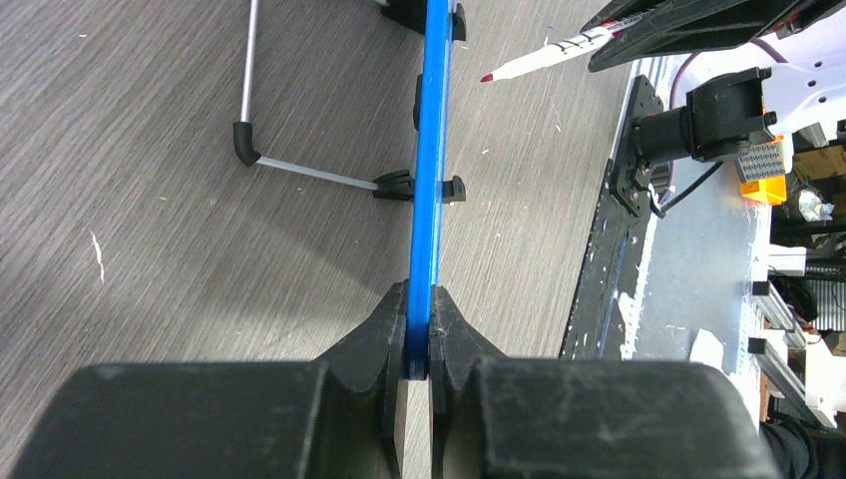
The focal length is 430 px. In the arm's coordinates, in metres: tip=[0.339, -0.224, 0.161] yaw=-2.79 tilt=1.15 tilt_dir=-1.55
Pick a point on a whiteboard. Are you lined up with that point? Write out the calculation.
Whiteboard: at (432, 150)
Going straight down, the gripper lands at: (279, 302)
Offset right in the picture ~ -0.020 m, after correcting for the viewing angle (in raw pixels, the point is right of the landing spot)
Offset up in the picture ~ 0.036 m
Picture right, in the arm's axes = (cos(yaw), sin(yaw)) = (cos(-2.79), sin(-2.79)) = (-0.939, -0.344)
Picture up, in the arm's axes = (-sin(yaw), cos(yaw)) = (0.344, -0.939)
Move = offset right * picture right + offset up * picture up = -0.020 * (-0.939, -0.344) + 0.036 * (0.344, -0.939) = (0.031, -0.027) m
New position = tip + move = (0.339, -0.224) + (0.031, -0.027) = (0.370, -0.251) m
Distance to move = sqrt(0.031**2 + (-0.027)**2) = 0.041 m
Lined up (within 0.02 m)? 0.041 >= 0.02, so no
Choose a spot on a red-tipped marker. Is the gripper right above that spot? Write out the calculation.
Red-tipped marker: at (545, 58)
Going straight down, the gripper lands at: (279, 302)
Offset right in the picture ~ 0.086 m
Offset up in the picture ~ 0.125 m
Picture right, in the arm's axes = (cos(yaw), sin(yaw)) = (cos(-2.79), sin(-2.79)) = (-0.939, -0.344)
Picture up, in the arm's axes = (-sin(yaw), cos(yaw)) = (0.344, -0.939)
Move = offset right * picture right + offset up * picture up = 0.086 * (-0.939, -0.344) + 0.125 * (0.344, -0.939) = (-0.038, -0.147) m
New position = tip + move = (0.339, -0.224) + (-0.038, -0.147) = (0.301, -0.371) m
Distance to move = sqrt((-0.038)**2 + (-0.147)**2) = 0.152 m
Lined up (within 0.02 m)? 0.152 >= 0.02, so no
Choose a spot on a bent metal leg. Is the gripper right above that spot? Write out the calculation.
Bent metal leg: at (247, 89)
Going straight down, the gripper lands at: (279, 302)
Offset right in the picture ~ -0.029 m
Offset up in the picture ~ 0.129 m
Picture right, in the arm's axes = (cos(yaw), sin(yaw)) = (cos(-2.79), sin(-2.79)) = (-0.939, -0.344)
Picture up, in the arm's axes = (-sin(yaw), cos(yaw)) = (0.344, -0.939)
Move = offset right * picture right + offset up * picture up = -0.029 * (-0.939, -0.344) + 0.129 * (0.344, -0.939) = (0.072, -0.111) m
New position = tip + move = (0.339, -0.224) + (0.072, -0.111) = (0.411, -0.335) m
Distance to move = sqrt(0.072**2 + (-0.111)**2) = 0.132 m
Lined up (within 0.02 m)? 0.132 >= 0.02, so no
